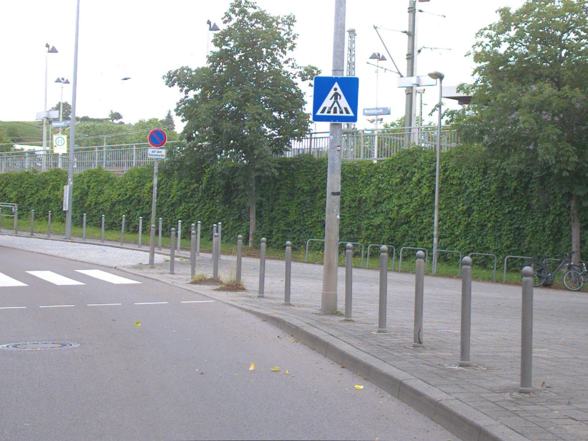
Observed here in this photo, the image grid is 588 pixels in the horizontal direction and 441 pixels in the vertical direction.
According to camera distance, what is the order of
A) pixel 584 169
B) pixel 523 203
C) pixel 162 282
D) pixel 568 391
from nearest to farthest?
pixel 568 391 < pixel 162 282 < pixel 584 169 < pixel 523 203

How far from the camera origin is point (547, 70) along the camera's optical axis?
3602cm

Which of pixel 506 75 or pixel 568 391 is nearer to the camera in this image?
pixel 568 391

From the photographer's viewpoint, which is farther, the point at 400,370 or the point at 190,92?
the point at 190,92

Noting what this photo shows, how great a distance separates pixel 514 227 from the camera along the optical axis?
132ft

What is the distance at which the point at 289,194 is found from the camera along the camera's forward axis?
46.3 metres

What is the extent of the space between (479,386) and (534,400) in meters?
0.71

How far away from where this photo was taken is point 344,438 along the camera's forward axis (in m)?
8.33

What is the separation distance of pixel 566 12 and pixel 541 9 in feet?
4.80

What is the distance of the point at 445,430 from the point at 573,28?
27828 mm

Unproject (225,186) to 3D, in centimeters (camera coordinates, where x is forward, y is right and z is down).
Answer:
(4835, -261, -130)

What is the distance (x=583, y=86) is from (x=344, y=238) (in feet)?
38.2

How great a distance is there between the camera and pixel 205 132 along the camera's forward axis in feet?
150

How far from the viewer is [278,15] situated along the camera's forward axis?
4512 cm

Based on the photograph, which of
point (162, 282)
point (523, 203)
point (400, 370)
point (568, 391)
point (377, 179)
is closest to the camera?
point (568, 391)

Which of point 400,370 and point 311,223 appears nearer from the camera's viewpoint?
point 400,370

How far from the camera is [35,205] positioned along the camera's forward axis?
55.7 meters

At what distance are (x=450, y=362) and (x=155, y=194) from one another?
4010 cm

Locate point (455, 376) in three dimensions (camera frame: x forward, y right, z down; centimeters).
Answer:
(1016, 130, 125)

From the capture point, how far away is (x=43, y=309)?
17885 mm

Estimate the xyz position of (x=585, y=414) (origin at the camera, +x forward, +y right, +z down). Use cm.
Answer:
(847, 195, 129)

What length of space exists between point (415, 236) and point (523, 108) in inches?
260

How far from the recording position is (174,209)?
50080 mm
